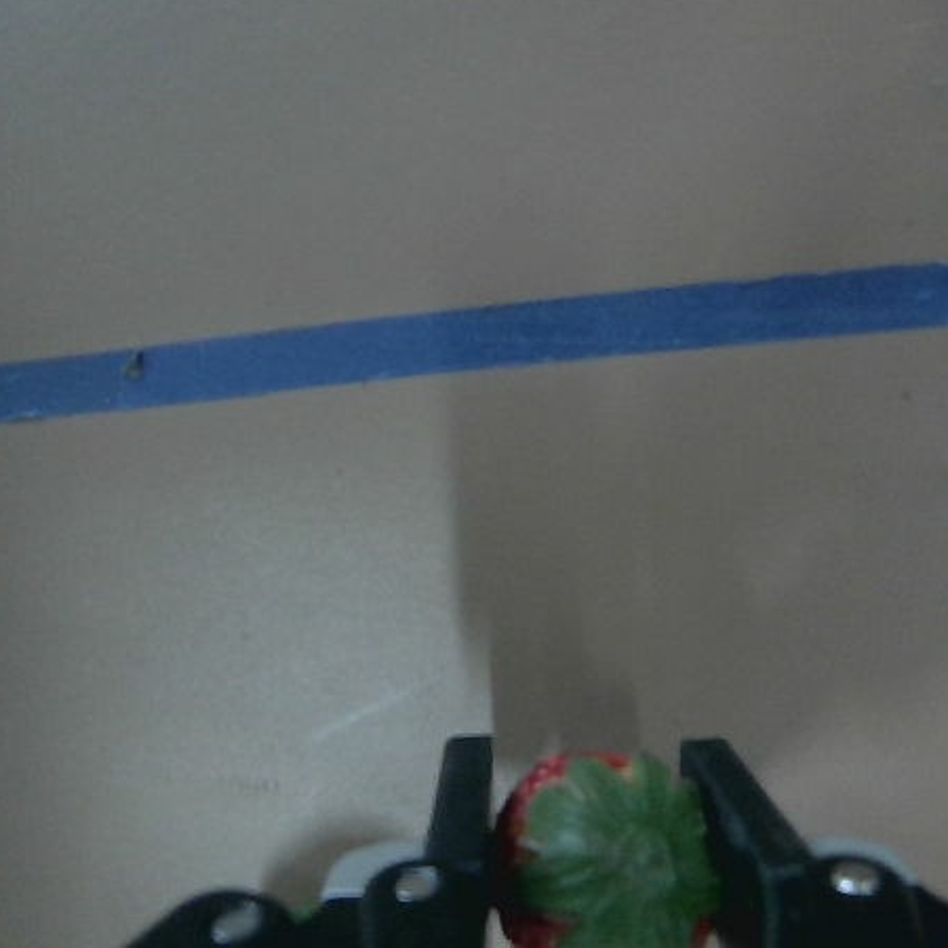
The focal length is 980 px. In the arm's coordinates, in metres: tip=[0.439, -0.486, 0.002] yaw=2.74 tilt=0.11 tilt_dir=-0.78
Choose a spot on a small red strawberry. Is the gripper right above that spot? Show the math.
Small red strawberry: pixel (601, 837)
Where the gripper would land: (591, 798)
Offset right in the image ~ 0.003 m
Offset up in the image ~ 0.007 m (measured in the arm's xy plane; from this camera angle, the point appears below the landing spot)
Image right, in the arm's axes = (cos(yaw), sin(yaw)) = (cos(2.74), sin(2.74)) = (-0.920, 0.391)
Image up, in the arm's axes = (-sin(yaw), cos(yaw)) = (-0.391, -0.920)
Move = offset right * image right + offset up * image up = 0.003 * (-0.920, 0.391) + 0.007 * (-0.391, -0.920) = (-0.005, -0.005) m
New position = tip + move = (0.439, -0.486) + (-0.005, -0.005) = (0.434, -0.491) m
Length of the move = sqrt((-0.005)**2 + (-0.005)**2) = 0.007 m
Lined up (within 0.02 m)? 0.007 < 0.02, so yes
